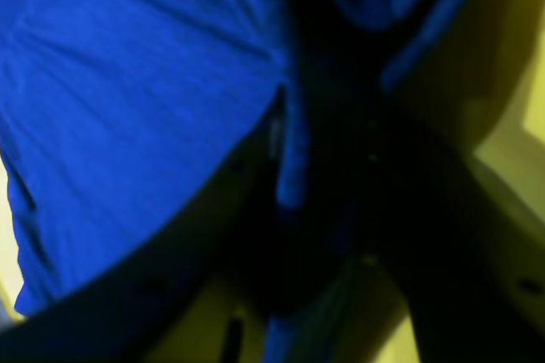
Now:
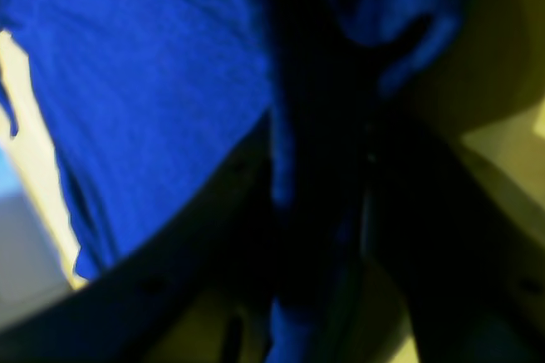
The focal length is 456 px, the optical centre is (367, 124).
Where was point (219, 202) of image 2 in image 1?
on the gripper
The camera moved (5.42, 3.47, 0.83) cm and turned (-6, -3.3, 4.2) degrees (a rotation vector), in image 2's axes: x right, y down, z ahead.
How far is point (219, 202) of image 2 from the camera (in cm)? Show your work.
In image 1: it moves with the camera, so can't triangulate
Estimated depth ~ 7.6 cm
